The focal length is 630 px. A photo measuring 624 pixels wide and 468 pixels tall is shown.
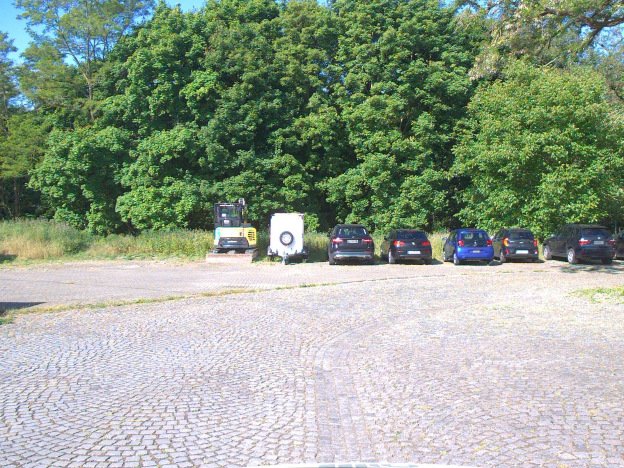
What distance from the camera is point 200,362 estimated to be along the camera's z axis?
7.42 metres

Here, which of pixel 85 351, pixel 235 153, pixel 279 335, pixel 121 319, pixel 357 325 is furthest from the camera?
pixel 235 153

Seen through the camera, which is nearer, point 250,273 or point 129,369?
point 129,369

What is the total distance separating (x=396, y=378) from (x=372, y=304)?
6277mm

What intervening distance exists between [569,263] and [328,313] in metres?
19.0

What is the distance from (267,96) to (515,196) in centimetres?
1569

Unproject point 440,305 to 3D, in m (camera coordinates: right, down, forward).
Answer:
(2.63, 1.39, 12.79)

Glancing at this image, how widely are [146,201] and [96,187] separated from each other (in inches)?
173

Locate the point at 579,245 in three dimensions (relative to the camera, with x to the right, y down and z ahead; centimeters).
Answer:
(1147, 46, 2662)

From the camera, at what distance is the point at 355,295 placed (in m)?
14.4

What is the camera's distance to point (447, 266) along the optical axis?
24682mm

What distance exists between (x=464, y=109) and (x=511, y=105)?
6883 millimetres

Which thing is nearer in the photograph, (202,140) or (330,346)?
(330,346)

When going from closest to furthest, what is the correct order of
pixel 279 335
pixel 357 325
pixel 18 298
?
1. pixel 279 335
2. pixel 357 325
3. pixel 18 298

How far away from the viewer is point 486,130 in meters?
35.3

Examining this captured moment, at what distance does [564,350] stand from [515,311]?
3.98 m

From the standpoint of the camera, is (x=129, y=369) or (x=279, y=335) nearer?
(x=129, y=369)

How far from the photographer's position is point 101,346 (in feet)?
28.0

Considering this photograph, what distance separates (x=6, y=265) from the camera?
2690cm

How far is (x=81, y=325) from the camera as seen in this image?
34.3 feet

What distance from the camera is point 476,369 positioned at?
22.2 feet

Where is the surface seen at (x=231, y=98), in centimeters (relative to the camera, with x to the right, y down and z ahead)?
(-485, -773, 3792)

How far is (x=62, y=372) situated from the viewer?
6.98 metres
